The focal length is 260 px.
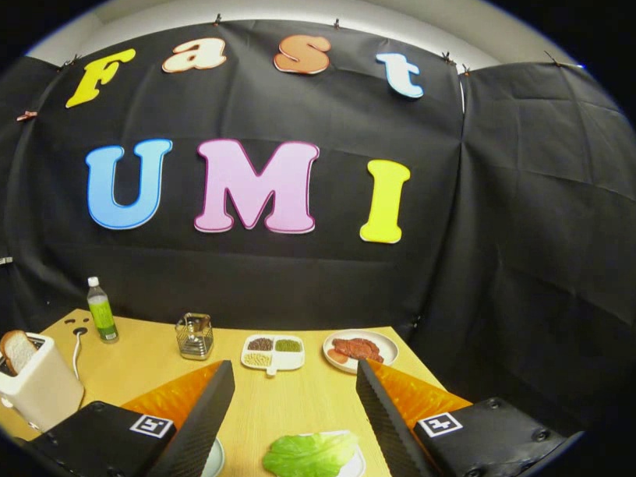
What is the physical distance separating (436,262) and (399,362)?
0.475m

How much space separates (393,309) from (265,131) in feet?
2.626

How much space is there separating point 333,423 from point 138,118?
1.053 m

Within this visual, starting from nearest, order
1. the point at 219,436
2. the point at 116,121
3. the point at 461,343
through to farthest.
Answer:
the point at 219,436 < the point at 116,121 < the point at 461,343

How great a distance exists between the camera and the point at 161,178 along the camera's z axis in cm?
63.1

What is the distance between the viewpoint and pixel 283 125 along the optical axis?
27.06 inches

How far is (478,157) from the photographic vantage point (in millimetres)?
790

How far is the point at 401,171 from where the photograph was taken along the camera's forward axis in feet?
2.588

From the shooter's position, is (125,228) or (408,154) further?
(408,154)

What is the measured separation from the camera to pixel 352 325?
2.718 ft

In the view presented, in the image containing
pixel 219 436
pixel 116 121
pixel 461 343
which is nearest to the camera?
pixel 219 436

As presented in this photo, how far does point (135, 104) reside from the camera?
1.844 feet

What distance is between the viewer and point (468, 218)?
81.9cm

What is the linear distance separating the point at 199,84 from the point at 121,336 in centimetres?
91.6

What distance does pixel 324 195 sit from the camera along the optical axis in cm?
74.4

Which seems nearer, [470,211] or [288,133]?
[288,133]

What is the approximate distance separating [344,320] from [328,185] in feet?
1.657

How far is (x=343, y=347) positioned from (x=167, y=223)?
24.85 inches

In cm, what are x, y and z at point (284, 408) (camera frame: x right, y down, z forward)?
(-5.9, 36.7, 38.1)

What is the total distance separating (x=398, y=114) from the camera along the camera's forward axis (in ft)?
2.506

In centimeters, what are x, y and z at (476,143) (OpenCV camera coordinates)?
(62.0, -44.0, 79.1)

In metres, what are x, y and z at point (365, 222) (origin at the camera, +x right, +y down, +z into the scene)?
(0.149, -0.058, 0.786)

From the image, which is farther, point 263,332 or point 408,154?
point 408,154
